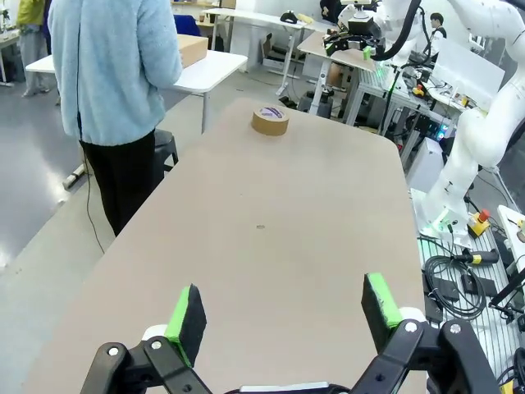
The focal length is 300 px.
Q: open gripper how much for the roll?
A: 10.3 centimeters
B: 18.9 centimeters
C: 63.3 centimeters
D: 34.6 centimeters
A: A
Q: So how far away from us is the roll in this picture?
A: 83.8 centimeters
B: 21.1 centimeters
C: 42.1 centimeters
D: 10.6 centimeters
A: A
